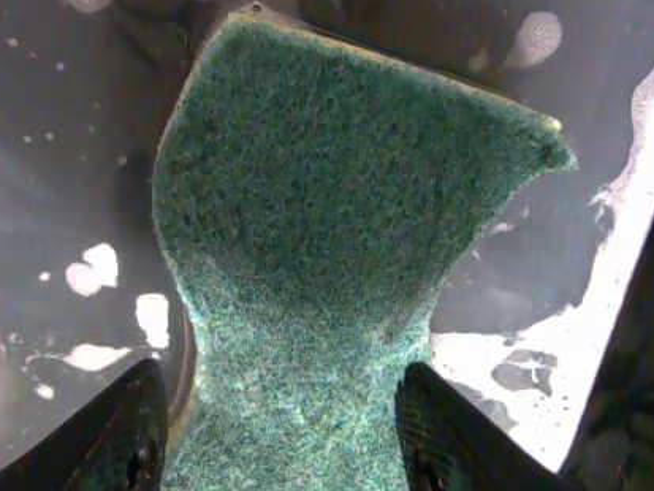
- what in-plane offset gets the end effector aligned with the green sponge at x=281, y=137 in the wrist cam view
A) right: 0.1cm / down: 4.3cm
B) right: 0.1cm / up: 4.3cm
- B)
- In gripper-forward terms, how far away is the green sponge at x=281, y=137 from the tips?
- 1.7cm
